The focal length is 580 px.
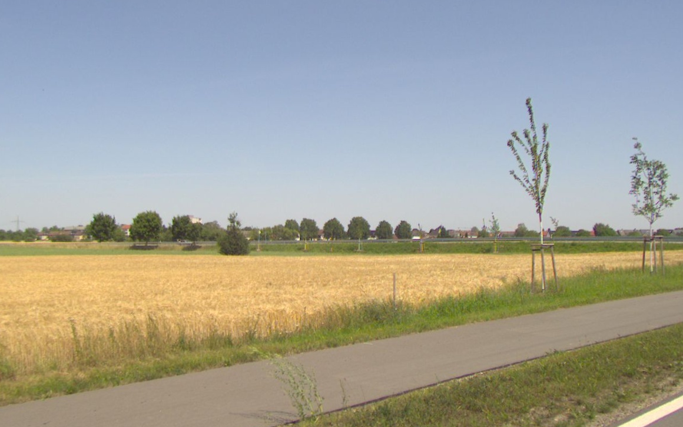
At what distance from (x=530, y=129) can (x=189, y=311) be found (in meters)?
13.5

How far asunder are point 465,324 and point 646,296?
27.4 ft

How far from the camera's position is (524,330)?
1244 cm

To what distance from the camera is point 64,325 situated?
31.9 feet

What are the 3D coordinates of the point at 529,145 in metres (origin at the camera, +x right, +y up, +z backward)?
(6.36, 2.23, -21.01)

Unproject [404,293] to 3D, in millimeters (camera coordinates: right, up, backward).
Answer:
(1589, -1997, -15439)

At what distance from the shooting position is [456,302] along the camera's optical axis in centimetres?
1576

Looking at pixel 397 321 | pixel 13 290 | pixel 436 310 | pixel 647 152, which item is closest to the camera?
pixel 397 321

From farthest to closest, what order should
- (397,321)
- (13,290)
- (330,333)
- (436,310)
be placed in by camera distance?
(13,290) → (436,310) → (397,321) → (330,333)

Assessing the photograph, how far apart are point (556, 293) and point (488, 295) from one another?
420 cm

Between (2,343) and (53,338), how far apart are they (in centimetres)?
79

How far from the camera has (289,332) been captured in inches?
478

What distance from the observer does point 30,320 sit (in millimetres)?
10800

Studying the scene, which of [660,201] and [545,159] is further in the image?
[660,201]

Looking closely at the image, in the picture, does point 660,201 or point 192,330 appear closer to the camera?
point 192,330

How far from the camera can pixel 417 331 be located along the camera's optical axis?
12.7 meters

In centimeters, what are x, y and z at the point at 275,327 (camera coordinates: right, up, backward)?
(-144, -238, -1245)

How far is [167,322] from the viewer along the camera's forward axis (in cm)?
1094

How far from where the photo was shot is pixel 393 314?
553 inches

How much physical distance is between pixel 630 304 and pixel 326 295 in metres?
8.30

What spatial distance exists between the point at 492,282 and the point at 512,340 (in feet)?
29.7

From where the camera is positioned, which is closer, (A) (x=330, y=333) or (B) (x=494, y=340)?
(B) (x=494, y=340)

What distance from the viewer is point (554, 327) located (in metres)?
12.8
